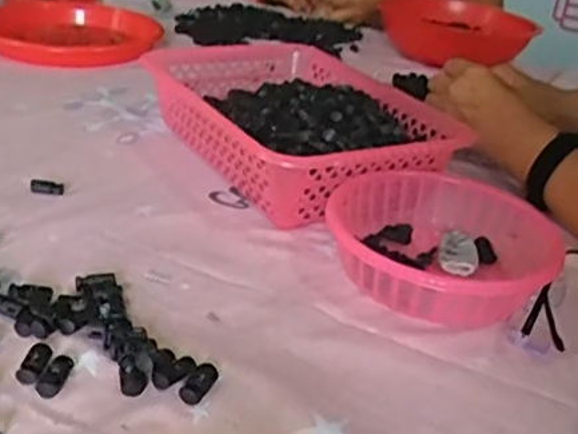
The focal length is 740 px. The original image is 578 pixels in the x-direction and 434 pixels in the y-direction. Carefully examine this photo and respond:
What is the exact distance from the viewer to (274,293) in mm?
526

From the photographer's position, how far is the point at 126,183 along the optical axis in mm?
646

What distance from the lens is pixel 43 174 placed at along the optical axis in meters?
0.640

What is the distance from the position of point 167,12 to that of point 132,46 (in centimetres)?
21.3

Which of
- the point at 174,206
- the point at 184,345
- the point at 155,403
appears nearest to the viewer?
the point at 155,403

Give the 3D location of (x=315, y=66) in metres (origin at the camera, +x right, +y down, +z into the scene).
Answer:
(0.029, -0.164, 0.810)

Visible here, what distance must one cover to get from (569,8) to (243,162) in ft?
5.755

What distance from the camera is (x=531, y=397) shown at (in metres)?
0.457

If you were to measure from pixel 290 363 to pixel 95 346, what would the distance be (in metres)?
0.119

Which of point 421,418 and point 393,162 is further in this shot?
point 393,162

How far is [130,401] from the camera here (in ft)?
1.348

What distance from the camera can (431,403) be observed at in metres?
0.445

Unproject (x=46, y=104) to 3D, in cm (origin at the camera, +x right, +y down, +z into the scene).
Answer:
(-26.0, -12.0, 78.9)

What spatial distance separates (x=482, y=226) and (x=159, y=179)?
11.06 inches

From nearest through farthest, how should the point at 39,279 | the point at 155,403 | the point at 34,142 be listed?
the point at 155,403, the point at 39,279, the point at 34,142

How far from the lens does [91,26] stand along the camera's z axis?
103.4 centimetres

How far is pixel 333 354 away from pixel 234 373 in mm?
71

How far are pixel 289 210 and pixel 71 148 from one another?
0.231m

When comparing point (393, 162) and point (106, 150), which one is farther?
point (106, 150)

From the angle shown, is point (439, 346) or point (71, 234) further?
point (71, 234)

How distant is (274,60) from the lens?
824mm

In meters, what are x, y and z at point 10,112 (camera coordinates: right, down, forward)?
(-0.290, -0.108, 0.765)

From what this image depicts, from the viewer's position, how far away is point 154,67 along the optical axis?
724mm
